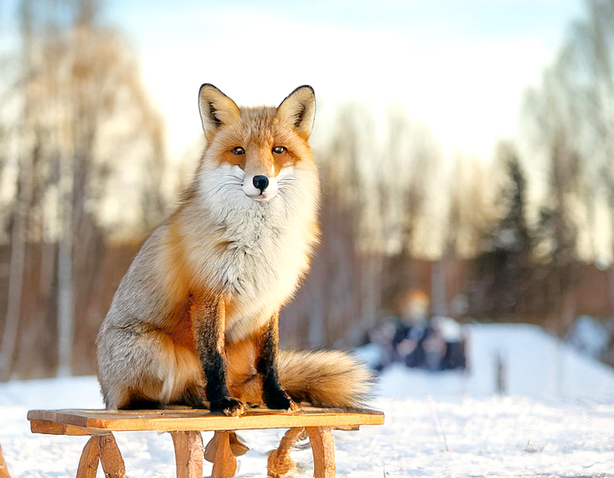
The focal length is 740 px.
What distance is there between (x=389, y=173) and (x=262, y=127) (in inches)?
800

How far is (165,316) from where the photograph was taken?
3252 millimetres

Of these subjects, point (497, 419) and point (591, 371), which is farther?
point (591, 371)

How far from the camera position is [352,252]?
22459 mm

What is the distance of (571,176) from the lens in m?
19.7

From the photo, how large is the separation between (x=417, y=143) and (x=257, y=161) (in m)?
20.7

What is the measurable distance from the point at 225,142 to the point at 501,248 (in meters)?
20.6

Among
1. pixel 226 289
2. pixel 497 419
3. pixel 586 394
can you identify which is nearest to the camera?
pixel 226 289

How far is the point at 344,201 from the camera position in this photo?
22722 millimetres

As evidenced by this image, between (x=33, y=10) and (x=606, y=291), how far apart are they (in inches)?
618

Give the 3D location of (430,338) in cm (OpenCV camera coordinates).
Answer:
(246, 198, 1475)

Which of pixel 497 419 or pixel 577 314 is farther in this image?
pixel 577 314

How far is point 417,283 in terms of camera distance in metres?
24.1

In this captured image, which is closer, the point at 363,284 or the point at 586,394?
the point at 586,394

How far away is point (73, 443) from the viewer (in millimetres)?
5394

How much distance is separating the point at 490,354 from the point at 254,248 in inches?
549

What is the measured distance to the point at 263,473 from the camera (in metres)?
4.65

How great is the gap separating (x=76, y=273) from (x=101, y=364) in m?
15.0

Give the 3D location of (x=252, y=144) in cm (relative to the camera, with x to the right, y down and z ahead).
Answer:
(-22, -39, 303)

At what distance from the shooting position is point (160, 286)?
10.7 ft

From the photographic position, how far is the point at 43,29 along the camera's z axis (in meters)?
16.3

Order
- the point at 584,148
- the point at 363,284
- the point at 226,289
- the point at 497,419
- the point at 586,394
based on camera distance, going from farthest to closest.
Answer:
the point at 363,284 > the point at 584,148 > the point at 586,394 > the point at 497,419 > the point at 226,289

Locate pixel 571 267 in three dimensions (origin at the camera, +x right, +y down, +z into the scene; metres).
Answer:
(7.47, 0.81, 20.91)
